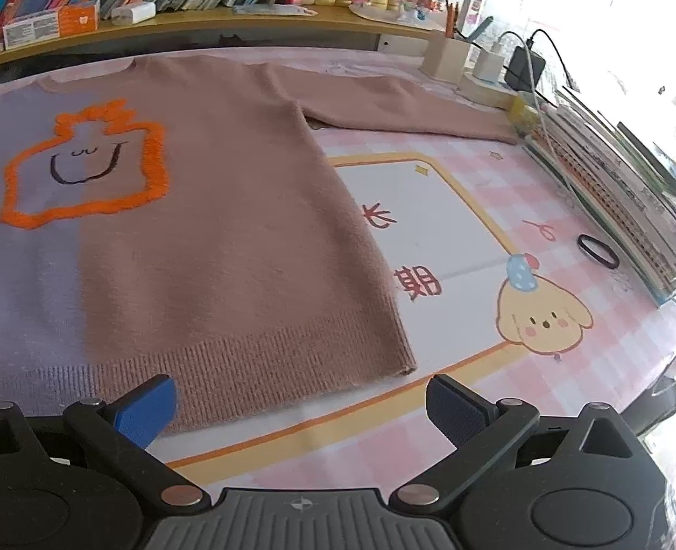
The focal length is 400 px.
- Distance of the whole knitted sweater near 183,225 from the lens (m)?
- The whole knitted sweater near 183,225 has a depth from the camera of 0.234 metres.
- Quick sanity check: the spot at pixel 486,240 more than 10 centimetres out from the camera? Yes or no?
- Yes
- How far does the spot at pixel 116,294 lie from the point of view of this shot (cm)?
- From the lens, the spot at pixel 116,294 is about 19.2 centimetres away.
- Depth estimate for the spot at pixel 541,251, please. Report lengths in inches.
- Measured from the camera, the spot at pixel 541,251 is 12.2 inches away.
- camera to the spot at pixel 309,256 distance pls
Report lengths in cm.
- The distance from the camera to the spot at pixel 309,256 is 23.8 centimetres.
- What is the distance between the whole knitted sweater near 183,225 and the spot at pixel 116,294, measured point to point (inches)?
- The direct distance between the whole knitted sweater near 183,225 and the spot at pixel 116,294 works out to 2.5 inches.
